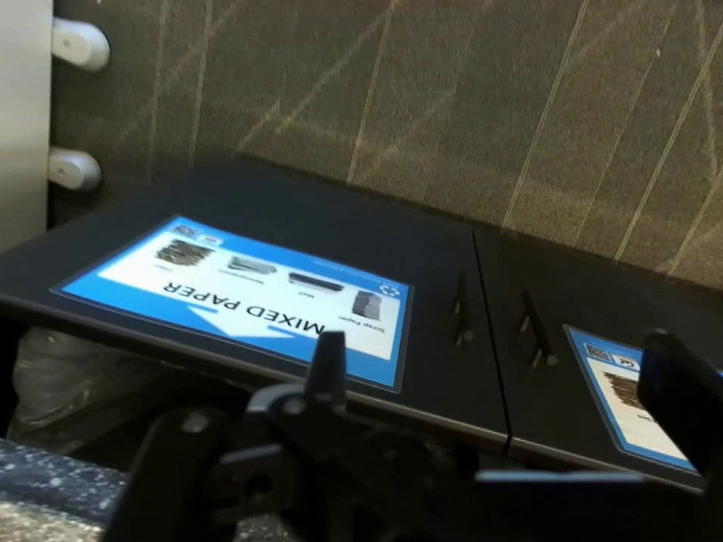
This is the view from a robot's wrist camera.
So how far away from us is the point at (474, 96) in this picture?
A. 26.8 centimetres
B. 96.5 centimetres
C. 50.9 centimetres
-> B. 96.5 centimetres
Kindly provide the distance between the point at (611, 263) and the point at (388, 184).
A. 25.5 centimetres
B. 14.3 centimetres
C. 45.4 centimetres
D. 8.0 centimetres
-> C. 45.4 centimetres
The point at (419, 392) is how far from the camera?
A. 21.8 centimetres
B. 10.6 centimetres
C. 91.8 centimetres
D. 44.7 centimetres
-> D. 44.7 centimetres
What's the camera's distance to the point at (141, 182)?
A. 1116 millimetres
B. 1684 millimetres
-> A. 1116 millimetres
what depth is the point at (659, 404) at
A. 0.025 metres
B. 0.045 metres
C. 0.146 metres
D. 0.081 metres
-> C. 0.146 metres
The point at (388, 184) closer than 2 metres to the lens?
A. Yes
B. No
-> A. Yes
